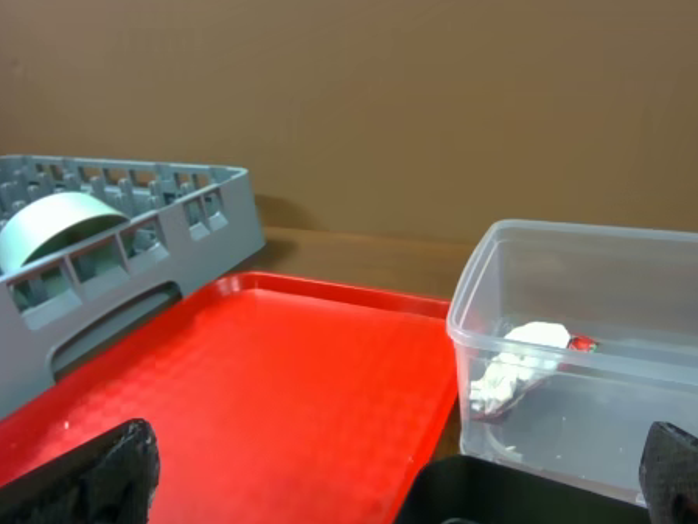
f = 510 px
pixel x=694, y=479 depth from viewpoint: 74 millimeters
estimated 3D distance, pixel x=38, y=448 to pixel x=52, y=33: 641 millimeters
depth reading for pixel x=52, y=33: 767 millimeters
